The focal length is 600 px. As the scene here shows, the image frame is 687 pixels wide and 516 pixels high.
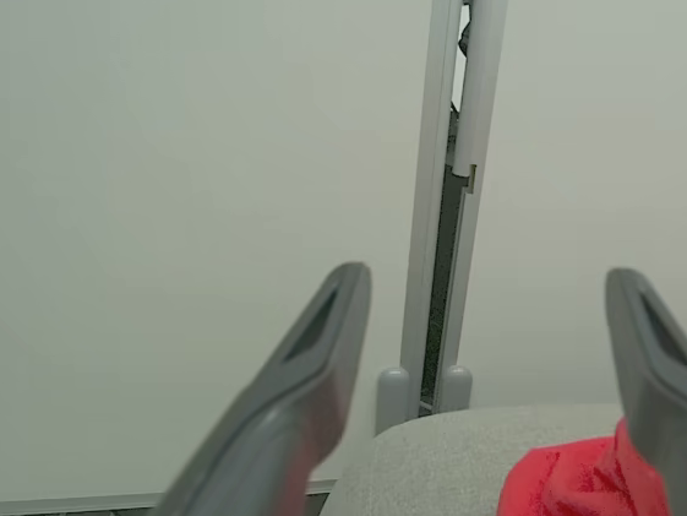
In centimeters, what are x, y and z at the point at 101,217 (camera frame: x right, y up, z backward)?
(-23.6, 4.0, -67.1)

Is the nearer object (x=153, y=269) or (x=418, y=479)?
(x=418, y=479)

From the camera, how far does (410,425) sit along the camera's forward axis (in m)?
0.486

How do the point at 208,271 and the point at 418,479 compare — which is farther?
the point at 208,271

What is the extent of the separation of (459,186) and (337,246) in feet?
0.502

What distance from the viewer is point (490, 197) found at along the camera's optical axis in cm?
67.7

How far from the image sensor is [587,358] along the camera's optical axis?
0.758 metres

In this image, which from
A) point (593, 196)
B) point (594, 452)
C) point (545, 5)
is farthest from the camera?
point (593, 196)

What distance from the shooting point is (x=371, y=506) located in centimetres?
40.3

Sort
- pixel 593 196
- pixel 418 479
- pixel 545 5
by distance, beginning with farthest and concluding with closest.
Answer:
1. pixel 593 196
2. pixel 545 5
3. pixel 418 479

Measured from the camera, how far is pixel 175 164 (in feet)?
2.147

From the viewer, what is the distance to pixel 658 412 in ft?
0.247

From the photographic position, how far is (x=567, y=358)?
2.481 ft

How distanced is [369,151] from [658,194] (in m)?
0.356

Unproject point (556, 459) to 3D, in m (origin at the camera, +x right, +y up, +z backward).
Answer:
(0.111, -0.108, -0.305)

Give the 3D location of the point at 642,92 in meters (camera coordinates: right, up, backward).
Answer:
(0.337, 0.192, -0.632)

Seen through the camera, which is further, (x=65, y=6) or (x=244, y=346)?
(x=244, y=346)

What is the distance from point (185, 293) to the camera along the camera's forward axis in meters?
0.703

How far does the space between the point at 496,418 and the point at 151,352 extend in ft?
1.358

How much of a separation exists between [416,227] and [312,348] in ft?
1.991

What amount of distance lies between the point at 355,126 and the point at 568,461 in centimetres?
44.4

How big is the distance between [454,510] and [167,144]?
0.454m

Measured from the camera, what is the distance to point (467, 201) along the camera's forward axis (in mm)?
678
